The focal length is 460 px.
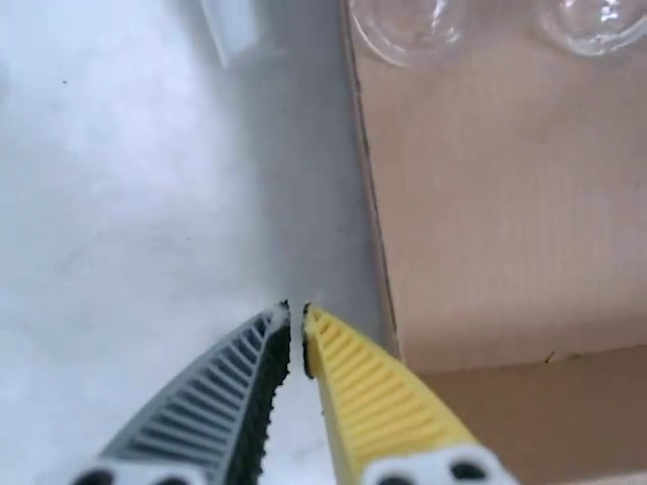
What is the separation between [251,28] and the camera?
5.00 inches

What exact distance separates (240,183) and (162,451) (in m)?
0.078

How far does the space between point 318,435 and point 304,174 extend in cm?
9.2

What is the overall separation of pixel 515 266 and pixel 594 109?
0.174ft

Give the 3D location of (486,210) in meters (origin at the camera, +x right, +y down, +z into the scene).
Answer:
(0.055, -0.009, 0.147)

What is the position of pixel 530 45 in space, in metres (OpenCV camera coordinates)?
(0.062, -0.056, 0.133)

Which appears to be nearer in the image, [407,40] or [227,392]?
[227,392]

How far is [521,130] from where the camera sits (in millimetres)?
140

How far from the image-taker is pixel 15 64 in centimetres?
13.0

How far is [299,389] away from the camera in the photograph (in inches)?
6.19

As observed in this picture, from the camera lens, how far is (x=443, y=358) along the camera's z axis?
0.161m

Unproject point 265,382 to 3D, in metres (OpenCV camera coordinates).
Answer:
(-0.011, 0.033, 0.106)

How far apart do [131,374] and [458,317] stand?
0.113m

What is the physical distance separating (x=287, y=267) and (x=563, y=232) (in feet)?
0.294

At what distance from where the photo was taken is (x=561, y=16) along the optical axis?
130 millimetres

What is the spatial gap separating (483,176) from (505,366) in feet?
0.224

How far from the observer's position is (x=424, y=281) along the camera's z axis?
15.3 centimetres

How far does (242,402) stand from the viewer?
0.307 feet

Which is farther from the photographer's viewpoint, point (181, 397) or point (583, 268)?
point (583, 268)

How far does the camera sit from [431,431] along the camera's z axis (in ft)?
0.292

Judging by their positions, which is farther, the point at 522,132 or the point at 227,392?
the point at 522,132
